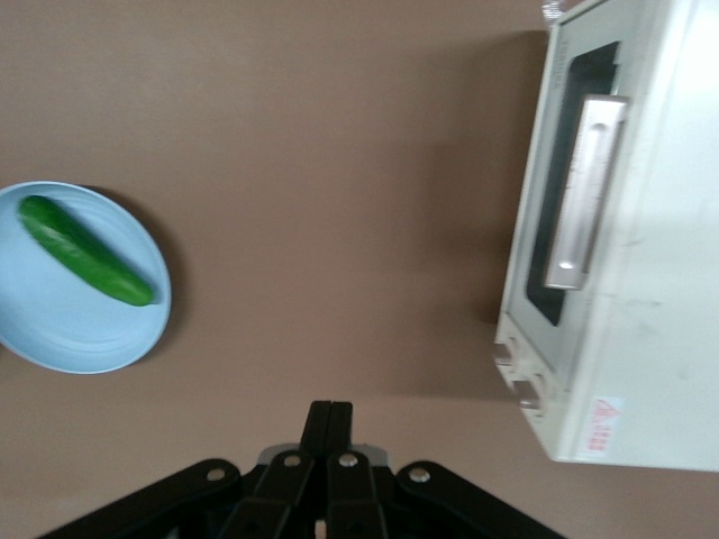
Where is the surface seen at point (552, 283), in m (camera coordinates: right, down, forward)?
(0.138, 0.010, 0.317)

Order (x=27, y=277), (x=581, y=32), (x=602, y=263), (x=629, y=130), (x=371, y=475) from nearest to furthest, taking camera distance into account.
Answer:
(x=371, y=475), (x=629, y=130), (x=602, y=263), (x=581, y=32), (x=27, y=277)

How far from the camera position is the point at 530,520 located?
87mm

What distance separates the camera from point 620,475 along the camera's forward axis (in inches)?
23.66

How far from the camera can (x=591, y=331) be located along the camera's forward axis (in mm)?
308

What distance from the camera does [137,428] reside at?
0.562m

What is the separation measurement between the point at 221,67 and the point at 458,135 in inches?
10.03

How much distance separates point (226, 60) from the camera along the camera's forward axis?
43.5 cm

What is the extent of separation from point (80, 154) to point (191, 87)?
5.61 inches

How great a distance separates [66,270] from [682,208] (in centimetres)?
58.8

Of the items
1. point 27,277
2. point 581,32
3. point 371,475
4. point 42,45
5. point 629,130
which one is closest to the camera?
point 371,475

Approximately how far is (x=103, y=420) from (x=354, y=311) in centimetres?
36.0

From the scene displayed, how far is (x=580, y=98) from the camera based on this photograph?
0.349 meters

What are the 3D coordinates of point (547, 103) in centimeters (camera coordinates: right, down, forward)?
(17.7, -16.1, 41.7)

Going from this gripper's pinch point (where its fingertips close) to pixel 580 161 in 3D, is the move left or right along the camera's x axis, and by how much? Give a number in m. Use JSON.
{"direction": "right", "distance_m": 0.154}

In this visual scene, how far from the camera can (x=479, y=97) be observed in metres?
0.451

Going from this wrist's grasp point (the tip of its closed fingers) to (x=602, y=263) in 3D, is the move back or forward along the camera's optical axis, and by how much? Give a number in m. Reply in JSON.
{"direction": "forward", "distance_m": 0.138}

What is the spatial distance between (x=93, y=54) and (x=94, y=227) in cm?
17.7

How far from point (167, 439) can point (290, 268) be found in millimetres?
293

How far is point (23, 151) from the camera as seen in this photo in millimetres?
456

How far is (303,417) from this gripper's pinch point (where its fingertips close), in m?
0.436

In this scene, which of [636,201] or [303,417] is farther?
[303,417]

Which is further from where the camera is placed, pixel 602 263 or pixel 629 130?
pixel 602 263

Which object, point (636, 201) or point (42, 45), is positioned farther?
point (42, 45)

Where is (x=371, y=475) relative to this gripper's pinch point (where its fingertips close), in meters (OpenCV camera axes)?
(0.011, -0.005, -0.054)

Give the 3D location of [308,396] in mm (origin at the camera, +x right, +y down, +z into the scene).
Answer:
(-72, 162, 553)

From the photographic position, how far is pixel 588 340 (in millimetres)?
310
